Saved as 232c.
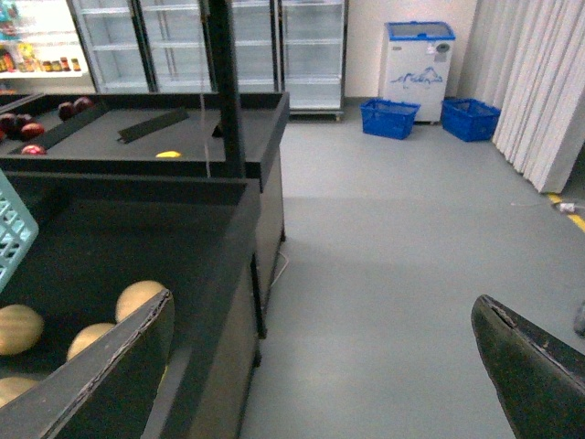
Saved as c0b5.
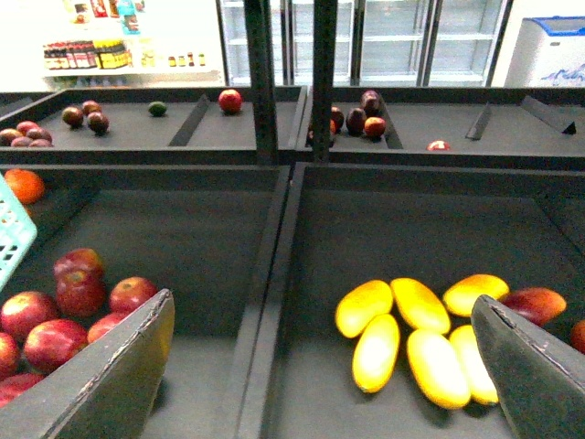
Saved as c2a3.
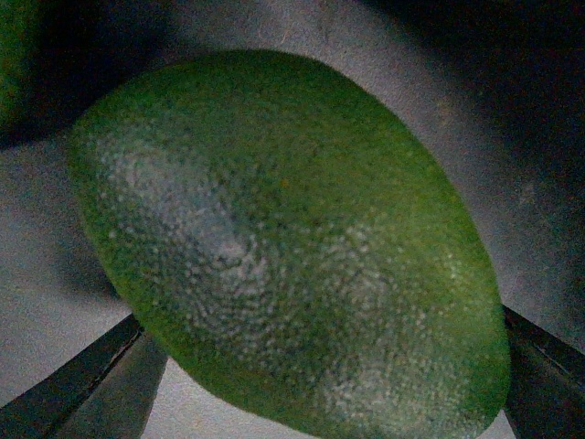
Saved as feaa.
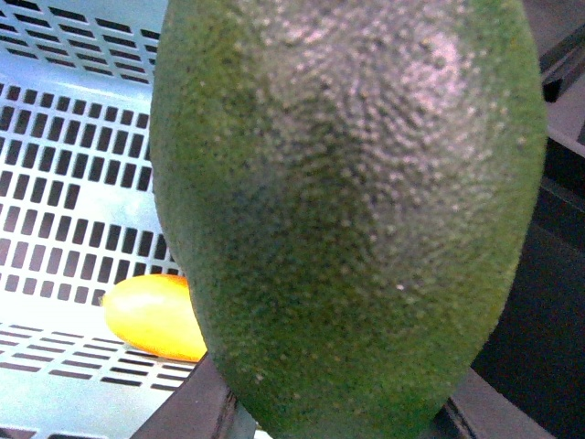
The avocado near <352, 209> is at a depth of fifty-one millimetres.
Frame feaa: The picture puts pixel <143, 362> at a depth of two hundred fifty-one millimetres.
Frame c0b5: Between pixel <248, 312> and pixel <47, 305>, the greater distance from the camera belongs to pixel <47, 305>.
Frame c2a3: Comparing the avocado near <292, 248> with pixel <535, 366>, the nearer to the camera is the avocado near <292, 248>.
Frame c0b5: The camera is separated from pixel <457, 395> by four hundred forty-one millimetres.
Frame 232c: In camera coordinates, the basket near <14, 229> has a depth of four hundred ninety-four millimetres.
